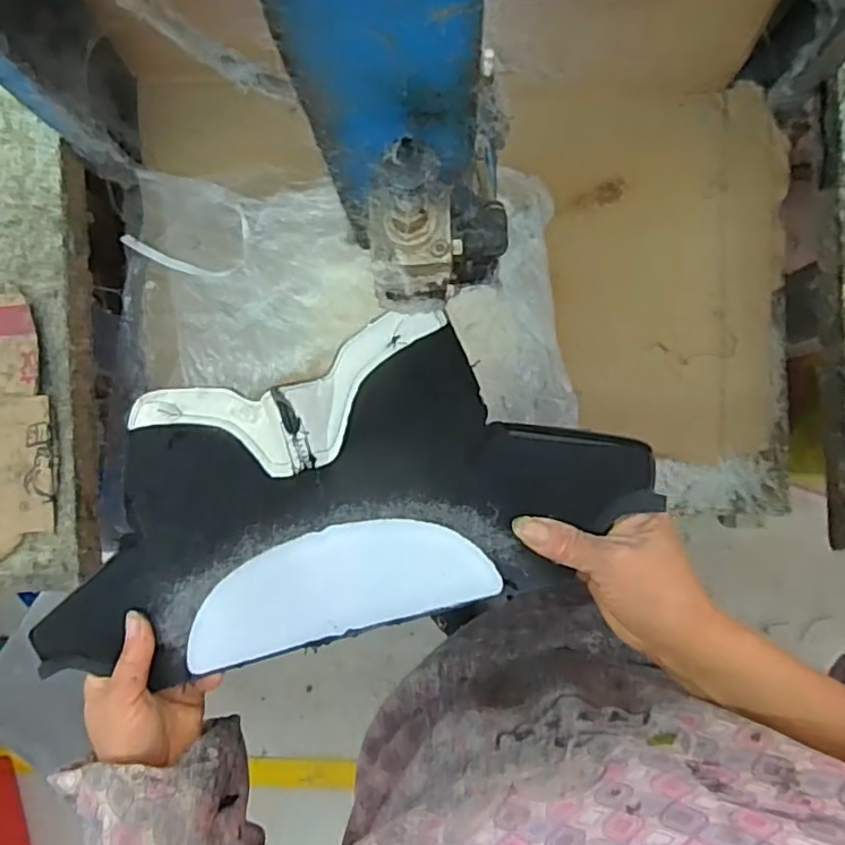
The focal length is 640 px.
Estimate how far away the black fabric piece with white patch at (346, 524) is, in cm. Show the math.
Endpoints: (30, 630), (662, 504)
Actual size ≈ 39.8 cm
Apparent size = √((662 - 30)² + (630 - 504)²) = 644 px
Distance from the camera = focal length · actual size / apparent size = 640 · 39.8 / 644 = 39.6 cm
